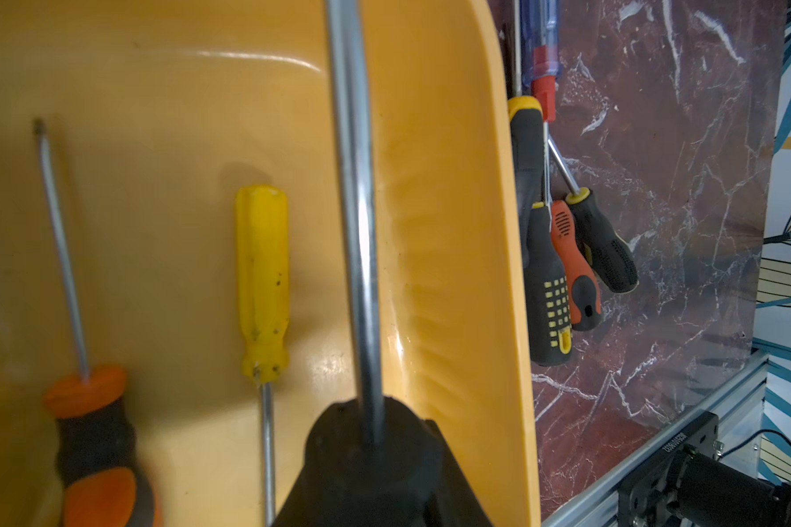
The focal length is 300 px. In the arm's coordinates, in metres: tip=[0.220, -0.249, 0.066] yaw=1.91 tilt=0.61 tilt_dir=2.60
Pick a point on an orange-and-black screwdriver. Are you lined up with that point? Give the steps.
Orange-and-black screwdriver: at (110, 497)
Spot straight below the gripper: (330, 371)
Error right in the picture: about -0.076 m
Error up in the picture: about -0.016 m
Picture right, in the arm's axes = (cos(yaw), sin(yaw)) = (cos(1.91), sin(1.91)) = (-0.333, 0.943)
Picture up, in the arm's axes = (-sin(yaw), cos(yaw)) = (-0.943, -0.333)
Move = error right * picture right + error up * picture up = -0.076 * (-0.333, 0.943) + (-0.016) * (-0.943, -0.333) = (0.040, -0.066) m
Target = tip + move = (0.220, -0.249) + (0.040, -0.066) = (0.260, -0.315) m
Length of the move = sqrt(0.040^2 + (-0.066)^2) = 0.077 m
Lined up (within 0.02 m)? 0.077 >= 0.02, so no
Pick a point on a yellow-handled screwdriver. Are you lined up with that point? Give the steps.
Yellow-handled screwdriver: at (260, 201)
Spot straight below the gripper: (330, 371)
Error right in the picture: about -0.029 m
Error up in the picture: about 0.070 m
Picture right, in the arm's axes = (cos(yaw), sin(yaw)) = (cos(1.91), sin(1.91)) = (-0.333, 0.943)
Picture up, in the arm's axes = (-sin(yaw), cos(yaw)) = (-0.943, -0.333)
Move = error right * picture right + error up * picture up = -0.029 * (-0.333, 0.943) + 0.070 * (-0.943, -0.333) = (-0.056, -0.051) m
Target = tip + move = (0.220, -0.249) + (-0.056, -0.051) = (0.164, -0.300) m
Length of the move = sqrt((-0.056)^2 + (-0.051)^2) = 0.076 m
Lined up (within 0.02 m)? 0.076 >= 0.02, so no
